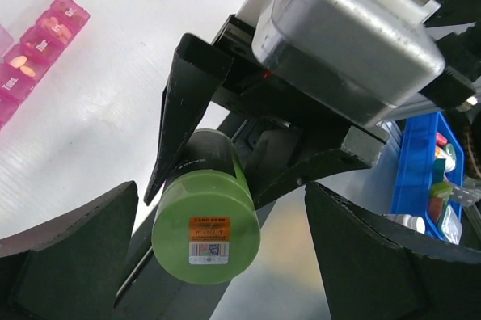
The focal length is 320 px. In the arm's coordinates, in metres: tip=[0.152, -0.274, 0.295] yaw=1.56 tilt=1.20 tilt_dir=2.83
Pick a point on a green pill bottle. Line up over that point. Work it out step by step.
Green pill bottle: pixel (207, 227)
Spot straight below the gripper: (220, 187)
Error right in the image ≈ -0.008 m
Error up in the image ≈ -0.018 m
Image right, in the arm's axes = (cos(yaw), sin(yaw)) = (cos(1.56), sin(1.56)) = (0.011, 1.000)
Image up, in the arm's axes = (-sin(yaw), cos(yaw)) = (-1.000, 0.011)
Move = error right * image right + error up * image up = -0.008 * (0.011, 1.000) + (-0.018) * (-1.000, 0.011) = (0.018, -0.008) m
New position = tip + move = (0.152, -0.274) + (0.018, -0.008) = (0.170, -0.282) m
Distance to move = sqrt(0.018^2 + (-0.008)^2) = 0.01970 m
Lined up to begin with (within 0.02 m)? 0.01970 < 0.02, so yes
